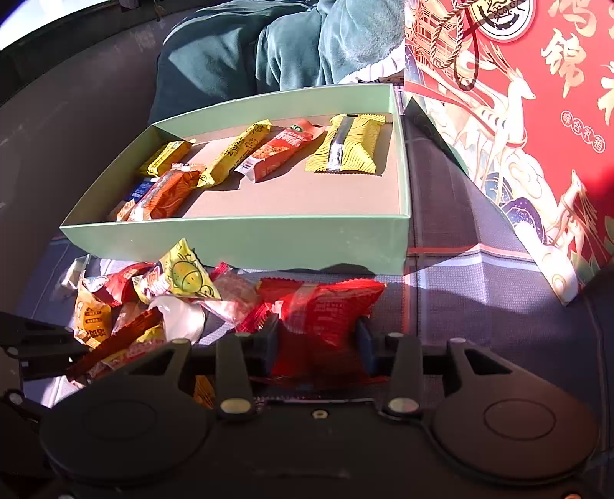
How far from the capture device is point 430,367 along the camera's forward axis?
3.31 inches

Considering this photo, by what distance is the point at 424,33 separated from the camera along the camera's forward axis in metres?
0.225

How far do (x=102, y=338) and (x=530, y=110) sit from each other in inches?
15.38

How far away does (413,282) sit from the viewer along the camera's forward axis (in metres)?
0.190

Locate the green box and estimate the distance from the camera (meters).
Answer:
[245,242], 0.193 meters

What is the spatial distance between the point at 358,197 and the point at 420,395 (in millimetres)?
210

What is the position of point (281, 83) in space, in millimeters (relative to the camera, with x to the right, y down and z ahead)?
(-84, -382, 563)

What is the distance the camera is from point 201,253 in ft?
0.703

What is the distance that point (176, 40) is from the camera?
52.1 cm

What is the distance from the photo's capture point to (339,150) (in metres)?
0.275

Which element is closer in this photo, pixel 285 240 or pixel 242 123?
pixel 285 240

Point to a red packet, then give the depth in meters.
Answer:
[326,318], 0.126 meters

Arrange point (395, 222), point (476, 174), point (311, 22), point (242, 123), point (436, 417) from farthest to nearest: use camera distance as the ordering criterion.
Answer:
point (311, 22)
point (242, 123)
point (476, 174)
point (395, 222)
point (436, 417)

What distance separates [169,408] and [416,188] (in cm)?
25.3

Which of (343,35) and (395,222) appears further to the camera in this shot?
(343,35)

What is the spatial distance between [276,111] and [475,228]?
286 millimetres

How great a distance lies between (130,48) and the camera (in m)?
0.855

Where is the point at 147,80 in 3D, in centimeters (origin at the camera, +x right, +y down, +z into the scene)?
(-84.5, -84.7, 102.9)

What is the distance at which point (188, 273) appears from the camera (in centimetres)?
15.0
